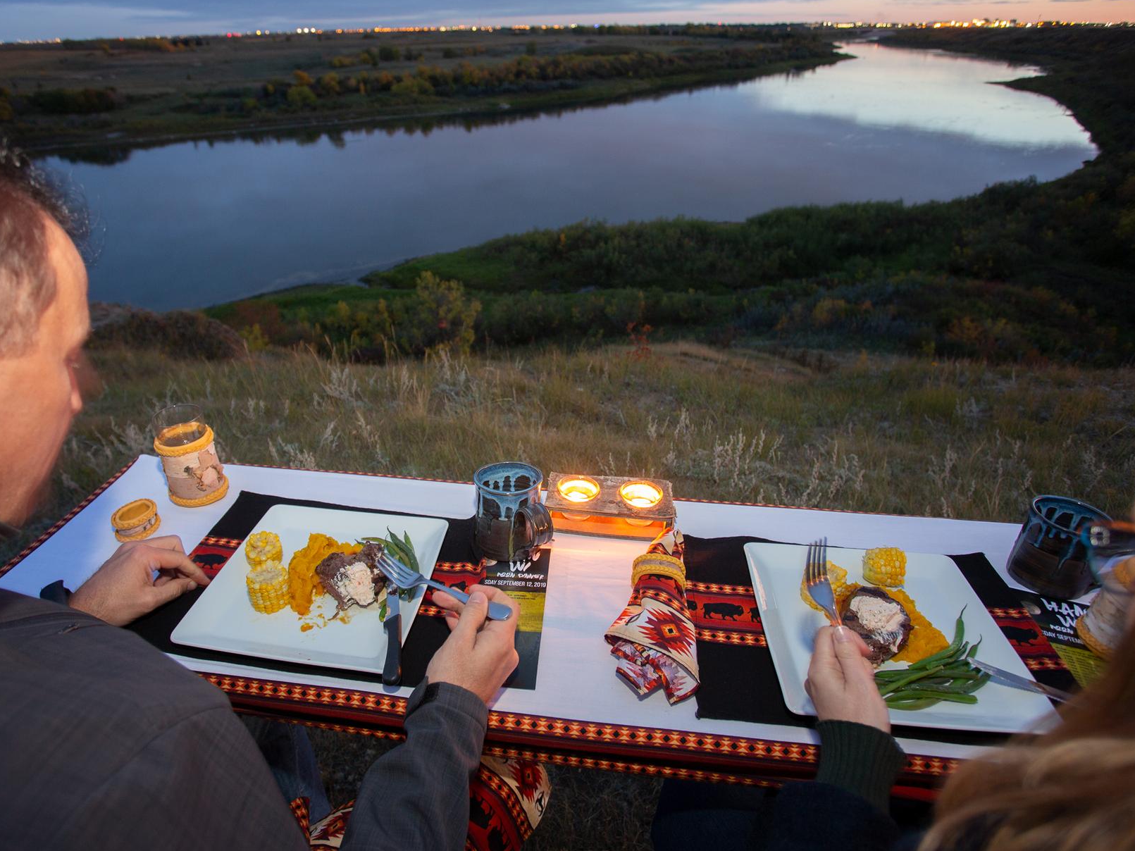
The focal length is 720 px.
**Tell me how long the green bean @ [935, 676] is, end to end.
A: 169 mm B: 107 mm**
B: 107 mm

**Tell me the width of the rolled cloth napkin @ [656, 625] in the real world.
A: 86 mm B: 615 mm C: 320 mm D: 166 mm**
A: 86 mm

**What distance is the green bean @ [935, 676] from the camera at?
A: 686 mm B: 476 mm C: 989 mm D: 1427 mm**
A: 686 mm

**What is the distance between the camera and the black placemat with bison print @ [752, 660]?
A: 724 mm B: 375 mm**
A: 724 mm

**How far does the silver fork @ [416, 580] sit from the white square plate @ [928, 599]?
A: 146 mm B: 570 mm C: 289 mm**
B: 570 mm

